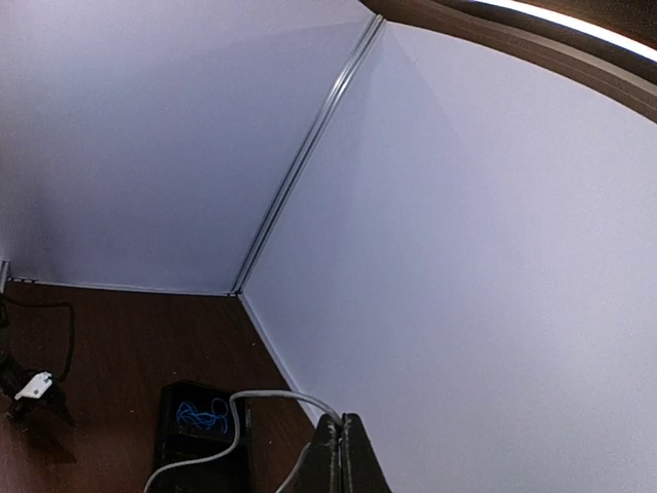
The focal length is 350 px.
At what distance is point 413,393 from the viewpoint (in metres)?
0.64

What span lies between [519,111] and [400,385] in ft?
1.92

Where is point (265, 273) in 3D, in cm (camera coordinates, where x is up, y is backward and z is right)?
(-8.9, -103.5, -20.5)

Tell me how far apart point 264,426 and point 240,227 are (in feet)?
1.84

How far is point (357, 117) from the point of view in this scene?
2.756 feet

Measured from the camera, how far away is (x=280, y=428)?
725mm

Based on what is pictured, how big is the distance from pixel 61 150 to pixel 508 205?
910 millimetres

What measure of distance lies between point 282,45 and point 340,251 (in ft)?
1.71

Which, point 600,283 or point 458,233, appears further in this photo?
point 458,233

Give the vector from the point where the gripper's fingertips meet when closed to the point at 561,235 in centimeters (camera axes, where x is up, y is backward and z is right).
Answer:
(6.8, -39.3, 36.9)

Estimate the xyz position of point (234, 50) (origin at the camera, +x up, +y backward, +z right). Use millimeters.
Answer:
(438, -686, -224)

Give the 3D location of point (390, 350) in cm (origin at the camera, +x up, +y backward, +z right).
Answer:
(-22.2, -69.7, 11.9)

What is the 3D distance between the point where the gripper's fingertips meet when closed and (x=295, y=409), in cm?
79.8

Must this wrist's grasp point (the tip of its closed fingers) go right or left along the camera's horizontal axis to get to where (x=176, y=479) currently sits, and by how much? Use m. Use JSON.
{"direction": "left", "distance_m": 0.289}

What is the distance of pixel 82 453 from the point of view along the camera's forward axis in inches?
16.64

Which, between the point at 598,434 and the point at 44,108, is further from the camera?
the point at 44,108

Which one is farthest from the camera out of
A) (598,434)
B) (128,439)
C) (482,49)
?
(482,49)

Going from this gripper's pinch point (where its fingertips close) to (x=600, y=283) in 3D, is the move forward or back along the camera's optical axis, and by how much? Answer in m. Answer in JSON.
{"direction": "forward", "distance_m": 0.338}

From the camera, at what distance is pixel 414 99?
725 mm

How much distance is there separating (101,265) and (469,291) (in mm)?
887

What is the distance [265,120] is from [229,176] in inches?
6.82

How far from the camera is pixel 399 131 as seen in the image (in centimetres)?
74.6

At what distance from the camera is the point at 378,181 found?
0.78 meters

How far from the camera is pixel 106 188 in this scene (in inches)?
27.28

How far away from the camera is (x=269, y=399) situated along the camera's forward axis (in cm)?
78.7

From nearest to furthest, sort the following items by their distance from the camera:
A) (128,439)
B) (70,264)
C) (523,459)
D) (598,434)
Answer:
(598,434), (523,459), (128,439), (70,264)

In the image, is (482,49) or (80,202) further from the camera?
(80,202)
